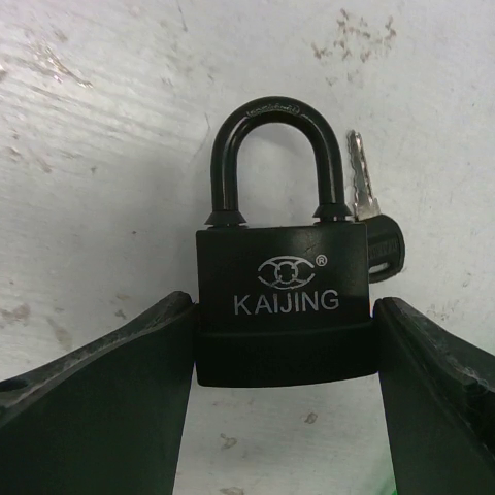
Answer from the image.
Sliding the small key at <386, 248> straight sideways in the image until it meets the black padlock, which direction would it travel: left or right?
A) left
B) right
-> A
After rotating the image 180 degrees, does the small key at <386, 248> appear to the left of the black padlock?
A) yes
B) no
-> A
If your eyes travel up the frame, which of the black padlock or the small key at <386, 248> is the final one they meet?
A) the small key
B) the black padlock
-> A
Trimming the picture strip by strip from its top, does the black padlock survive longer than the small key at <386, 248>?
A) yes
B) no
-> A
